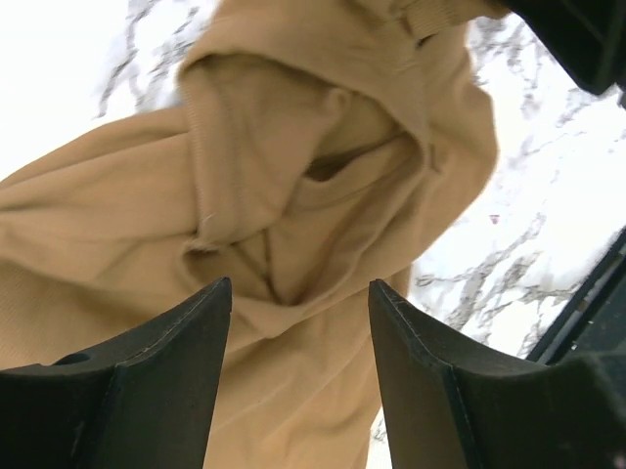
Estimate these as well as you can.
> Find the depth of pixel (95,310).
Options: 7.6 in | 32.7 in | 68.1 in | 15.7 in
7.6 in
> i need the depth for pixel (318,277)
Options: 6.0 in | 8.5 in
8.5 in
> Which one is closer up, pixel (466,158) or pixel (514,453)?
Options: pixel (466,158) | pixel (514,453)
pixel (514,453)
> How far away does pixel (59,319) sit from the point where this was shot?
Options: 4.4 in | 7.3 in
7.3 in
> Which has the larger depth value, pixel (24,208) or pixel (331,323)?
Options: pixel (331,323) | pixel (24,208)
pixel (331,323)
> Compute the norm of the vector from pixel (24,208) to pixel (331,323).
Options: 6.5 in | 14.0 in
6.5 in
